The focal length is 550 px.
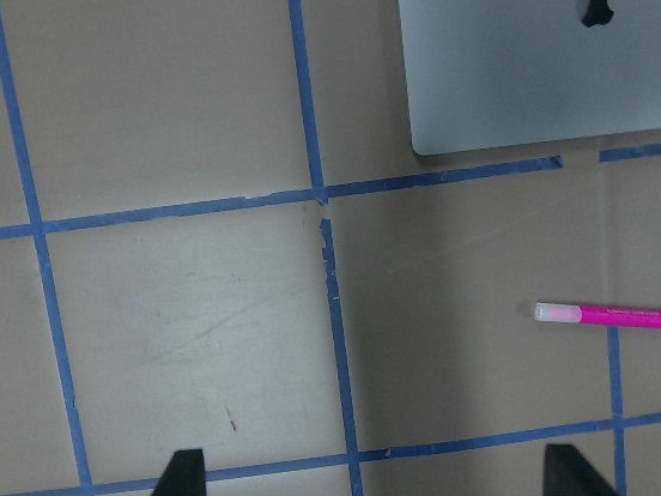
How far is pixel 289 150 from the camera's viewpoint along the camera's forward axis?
46.1cm

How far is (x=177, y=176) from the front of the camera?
0.46 meters

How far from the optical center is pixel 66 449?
49.0 cm

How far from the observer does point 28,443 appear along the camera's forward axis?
48.8cm

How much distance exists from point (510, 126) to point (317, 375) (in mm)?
267

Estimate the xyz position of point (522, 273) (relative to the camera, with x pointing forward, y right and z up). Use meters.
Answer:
(0.478, 0.166, -0.022)

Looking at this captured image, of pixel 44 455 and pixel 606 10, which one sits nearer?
pixel 606 10

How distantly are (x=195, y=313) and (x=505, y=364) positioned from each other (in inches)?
10.84

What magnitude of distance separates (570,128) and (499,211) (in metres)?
0.09

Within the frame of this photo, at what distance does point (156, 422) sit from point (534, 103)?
1.387ft

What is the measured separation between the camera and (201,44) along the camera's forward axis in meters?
0.45

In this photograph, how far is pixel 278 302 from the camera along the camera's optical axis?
0.48 meters

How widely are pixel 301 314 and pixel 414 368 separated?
4.38 inches

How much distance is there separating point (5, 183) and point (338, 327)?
303mm

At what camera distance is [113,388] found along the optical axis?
1.587ft

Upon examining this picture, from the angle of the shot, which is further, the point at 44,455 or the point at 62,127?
the point at 44,455

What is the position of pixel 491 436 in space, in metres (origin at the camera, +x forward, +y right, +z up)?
(0.497, 0.145, -0.170)

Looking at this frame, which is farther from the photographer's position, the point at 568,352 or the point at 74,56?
the point at 568,352

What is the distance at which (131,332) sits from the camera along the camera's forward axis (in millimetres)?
478

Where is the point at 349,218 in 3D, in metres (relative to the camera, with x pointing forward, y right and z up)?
(0.469, 0.016, 0.025)

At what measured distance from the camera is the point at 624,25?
44.9cm
